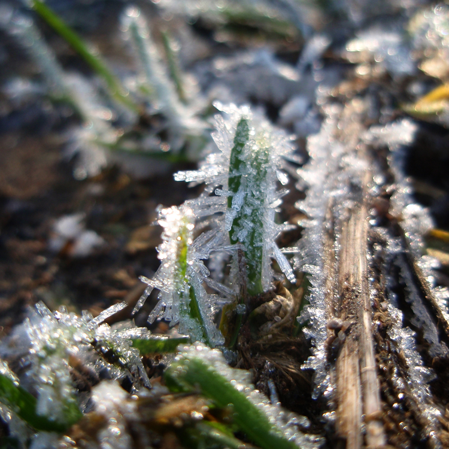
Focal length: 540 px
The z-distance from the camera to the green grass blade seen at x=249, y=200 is 6.1 centimetres.
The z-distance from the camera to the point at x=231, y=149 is 6.2 centimetres.
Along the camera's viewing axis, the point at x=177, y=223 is 5.5 centimetres out.
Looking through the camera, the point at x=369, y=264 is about 6.4 centimetres away.
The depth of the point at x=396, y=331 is 5.8 centimetres.
